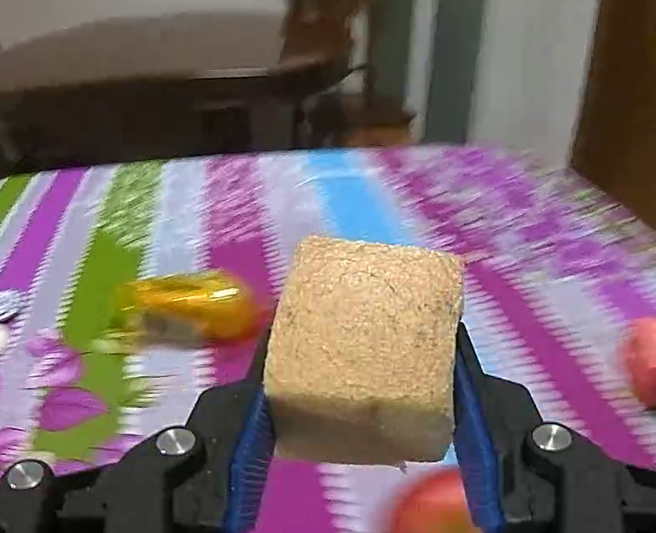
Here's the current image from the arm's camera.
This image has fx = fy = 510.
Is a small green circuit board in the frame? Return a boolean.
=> false
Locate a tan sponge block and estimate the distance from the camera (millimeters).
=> (366, 350), 104 millimetres
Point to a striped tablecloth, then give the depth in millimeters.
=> (28, 254), 416 millimetres
